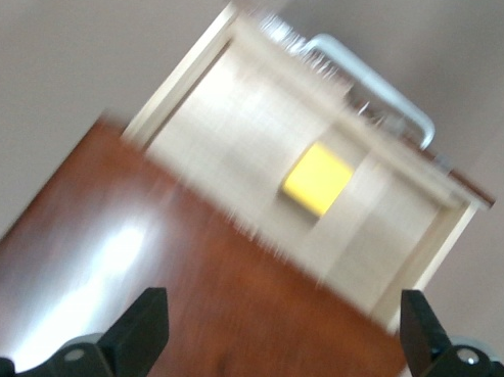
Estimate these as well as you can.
In the pointing direction, the distance still to close between the jaws and the yellow block is 340 mm.
From the hand camera's perspective, the yellow block is offset from the gripper centerline by 13 mm up.
With respect to the fingers, the yellow block is located on the right.
